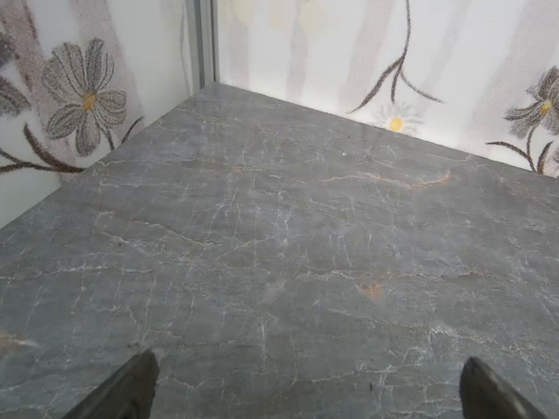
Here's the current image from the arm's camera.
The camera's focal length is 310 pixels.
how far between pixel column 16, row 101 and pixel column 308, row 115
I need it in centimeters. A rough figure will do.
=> 30 centimeters
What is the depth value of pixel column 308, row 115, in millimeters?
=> 412 millimeters
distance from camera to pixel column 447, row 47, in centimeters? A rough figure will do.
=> 38 centimeters
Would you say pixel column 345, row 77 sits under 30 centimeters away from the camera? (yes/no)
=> No
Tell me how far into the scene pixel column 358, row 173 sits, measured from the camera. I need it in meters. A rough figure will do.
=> 0.33 meters
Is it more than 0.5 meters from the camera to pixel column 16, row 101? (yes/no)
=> No
